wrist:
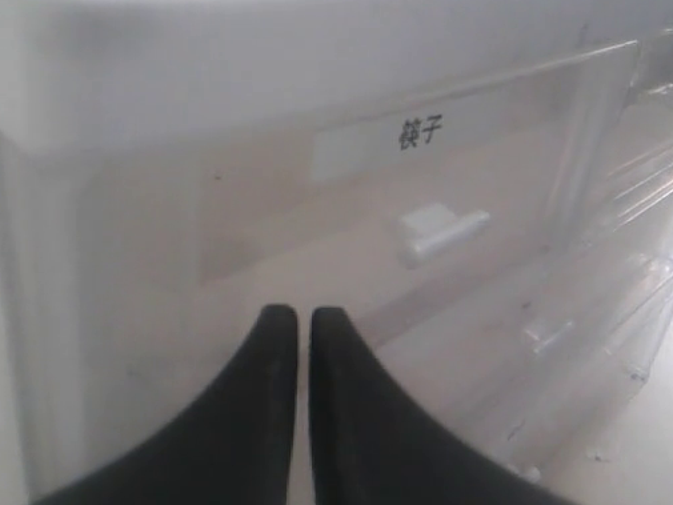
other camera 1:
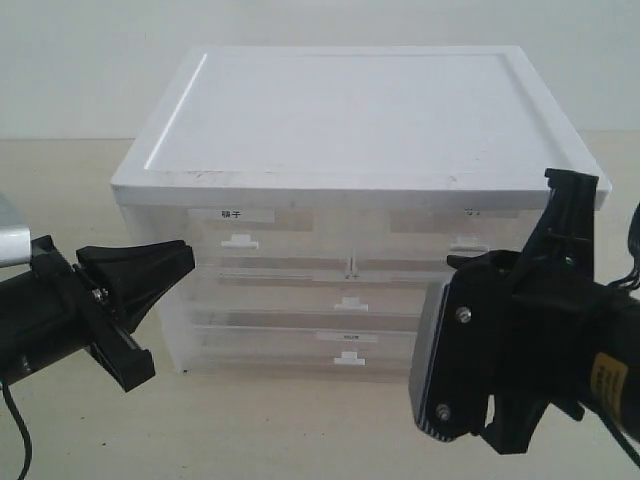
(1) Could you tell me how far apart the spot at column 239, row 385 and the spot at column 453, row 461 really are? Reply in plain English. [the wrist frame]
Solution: Around 1.2 inches, point to point.
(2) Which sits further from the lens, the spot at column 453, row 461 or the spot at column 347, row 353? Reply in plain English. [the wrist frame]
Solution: The spot at column 347, row 353 lies farther out.
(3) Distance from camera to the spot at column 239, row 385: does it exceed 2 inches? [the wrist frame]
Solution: Yes.
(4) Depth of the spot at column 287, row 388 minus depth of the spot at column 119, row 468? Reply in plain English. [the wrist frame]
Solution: Estimated 1.1 inches.
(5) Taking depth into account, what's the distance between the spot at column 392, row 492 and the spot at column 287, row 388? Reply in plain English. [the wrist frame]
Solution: Close to 1.3 inches.
